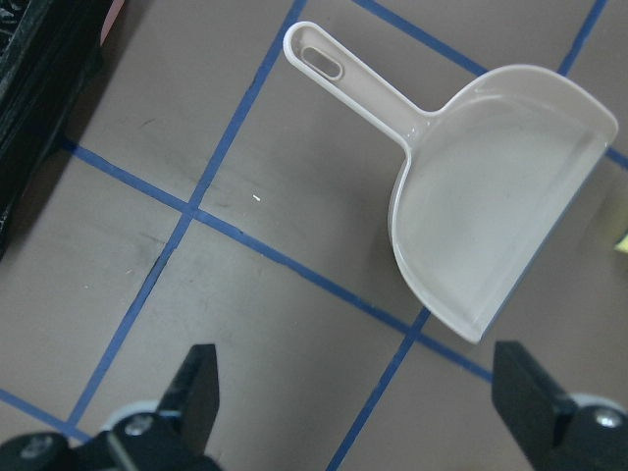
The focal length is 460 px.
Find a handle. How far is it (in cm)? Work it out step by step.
Location: (310, 49)
Edge pixels: (288, 31), (419, 135)
Span in pixels = √((419 − 288)² + (135 − 31)²) = 167 px
True span ≈ 15.0 cm
Depth = focal length × true span / span in pixels = 460 × 15.0 / 167 = 41.3 cm
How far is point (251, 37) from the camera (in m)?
0.407
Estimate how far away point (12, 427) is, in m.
0.428
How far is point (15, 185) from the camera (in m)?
0.379
